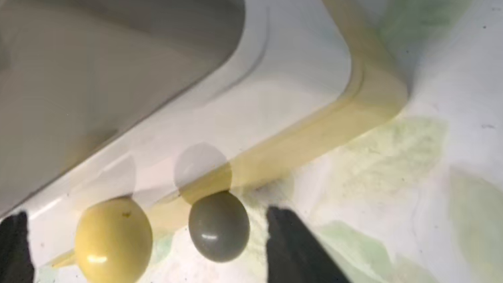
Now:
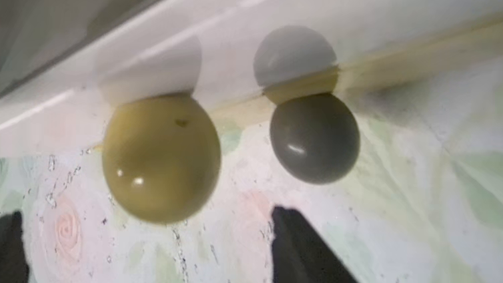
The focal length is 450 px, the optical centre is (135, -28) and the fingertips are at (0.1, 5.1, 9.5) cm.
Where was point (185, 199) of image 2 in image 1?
[130, 266]
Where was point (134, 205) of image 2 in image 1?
[100, 279]
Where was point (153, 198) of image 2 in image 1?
[111, 269]
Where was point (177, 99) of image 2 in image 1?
[122, 200]
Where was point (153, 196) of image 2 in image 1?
[111, 268]
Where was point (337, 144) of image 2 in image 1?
[235, 230]
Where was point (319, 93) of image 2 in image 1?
[220, 191]
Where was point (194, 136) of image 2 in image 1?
[134, 222]
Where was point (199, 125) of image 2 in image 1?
[138, 216]
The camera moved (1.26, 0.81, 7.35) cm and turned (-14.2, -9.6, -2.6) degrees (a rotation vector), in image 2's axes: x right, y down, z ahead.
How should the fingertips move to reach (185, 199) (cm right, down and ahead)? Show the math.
Match in image 1: (130, 266)
Lens distortion: small, but non-square pixels can throw off triangulation
Depth by eye ~ 10.7 cm
Right of the camera ~ 1.2 cm
Down from the camera ~ 5.0 cm
Offset = (right, down, depth) - fingertips = (1.2, 5.0, 10.7) - (0.1, 5.1, 9.5) = (1.1, -0.1, 1.2) cm
Would closing now pinch that exact spot? maybe
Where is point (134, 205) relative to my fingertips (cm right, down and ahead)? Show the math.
Match in image 1: (100, 279)
Lens distortion: small, but non-square pixels can throw off triangulation
Depth by eye ~ 10.8 cm
Right of the camera ~ 0.0 cm
Down from the camera ~ 5.2 cm
Offset = (right, down, depth) - fingertips = (0.0, 5.2, 10.8) - (0.1, 5.1, 9.5) = (-0.1, 0.1, 1.3) cm
Would closing now pinch that exact spot? maybe
